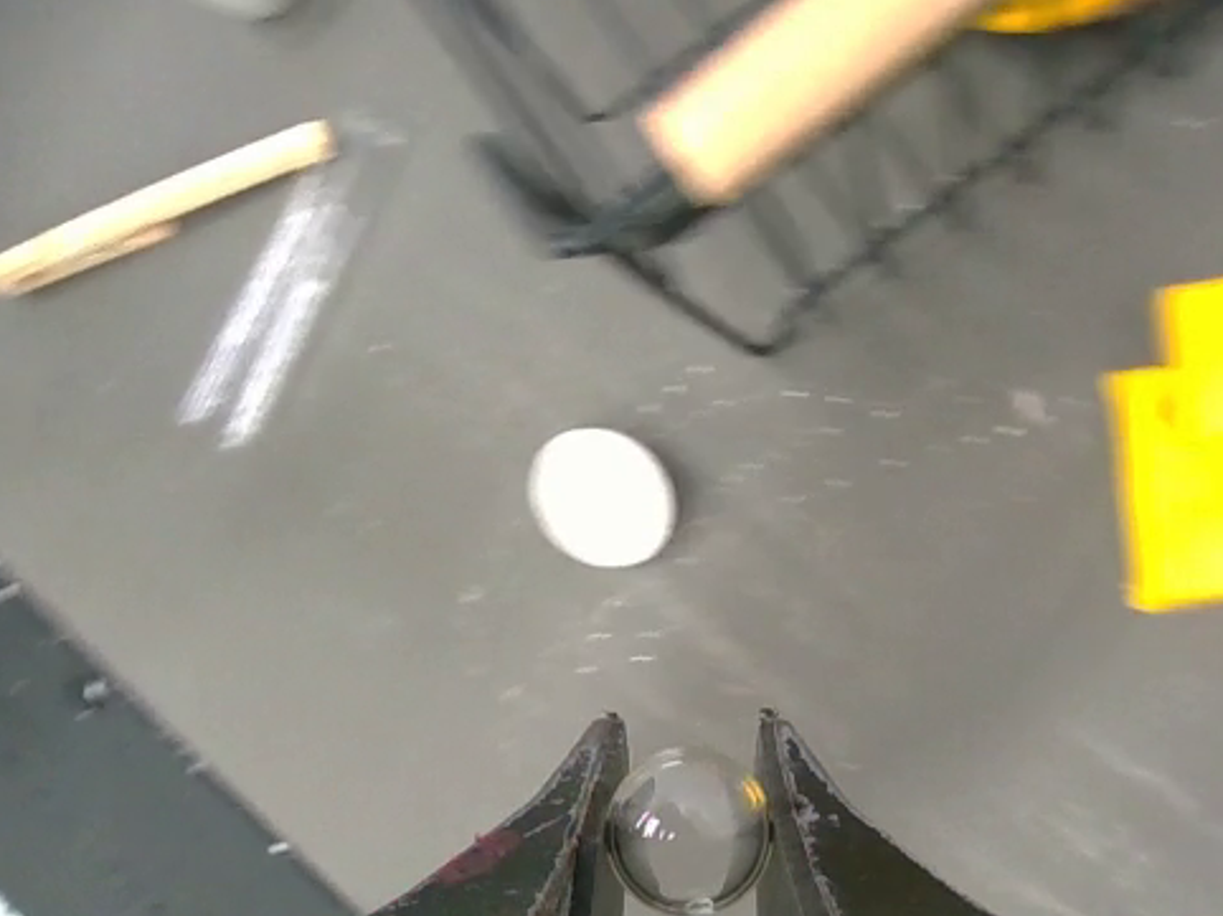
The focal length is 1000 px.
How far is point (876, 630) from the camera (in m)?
0.352
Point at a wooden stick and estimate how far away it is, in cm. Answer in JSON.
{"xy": [140, 219], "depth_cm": 42.4}
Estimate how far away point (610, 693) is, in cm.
37.8
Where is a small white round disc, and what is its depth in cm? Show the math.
Location: (602, 490)
Edge pixels: (602, 430), (602, 567)
Apparent size = 567 - 430 = 137 px
Real size ≈ 5.2 cm
Depth = focal length · real size / apparent size = 1000 · 5.2 / 137 = 38.0 cm
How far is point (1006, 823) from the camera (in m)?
0.339
